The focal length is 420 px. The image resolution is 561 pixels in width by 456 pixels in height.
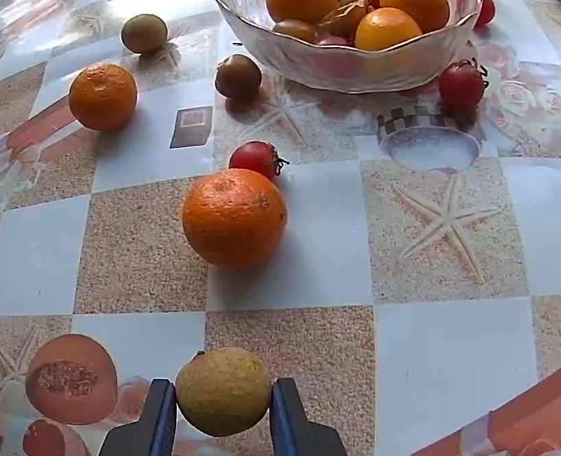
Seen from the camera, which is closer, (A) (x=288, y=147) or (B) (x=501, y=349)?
(B) (x=501, y=349)

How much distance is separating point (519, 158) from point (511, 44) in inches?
3.19

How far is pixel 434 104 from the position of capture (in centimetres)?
18.7

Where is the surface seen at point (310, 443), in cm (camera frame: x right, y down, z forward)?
(0.8, 4.7, 8.3)

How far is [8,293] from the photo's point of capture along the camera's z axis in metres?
0.18

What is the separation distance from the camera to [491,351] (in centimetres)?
13.9

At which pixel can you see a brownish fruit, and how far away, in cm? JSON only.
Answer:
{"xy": [237, 76], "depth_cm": 19.2}

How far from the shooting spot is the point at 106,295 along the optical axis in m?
0.17

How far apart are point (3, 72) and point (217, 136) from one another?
8.67 inches

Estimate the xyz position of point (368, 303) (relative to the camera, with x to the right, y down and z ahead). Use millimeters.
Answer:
(34, 28, 155)

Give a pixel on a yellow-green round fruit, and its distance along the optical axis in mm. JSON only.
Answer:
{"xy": [223, 392], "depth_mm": 105}

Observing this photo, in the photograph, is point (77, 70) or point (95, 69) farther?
point (77, 70)

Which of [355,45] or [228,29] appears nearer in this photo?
[355,45]

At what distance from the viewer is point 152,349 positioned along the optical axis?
0.16 m

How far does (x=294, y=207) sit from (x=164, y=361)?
83 millimetres

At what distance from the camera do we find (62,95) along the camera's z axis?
0.24 metres

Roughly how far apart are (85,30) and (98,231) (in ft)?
0.59

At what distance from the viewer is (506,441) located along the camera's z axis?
0.12m

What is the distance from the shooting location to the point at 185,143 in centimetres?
20.0

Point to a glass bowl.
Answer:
[460,20]
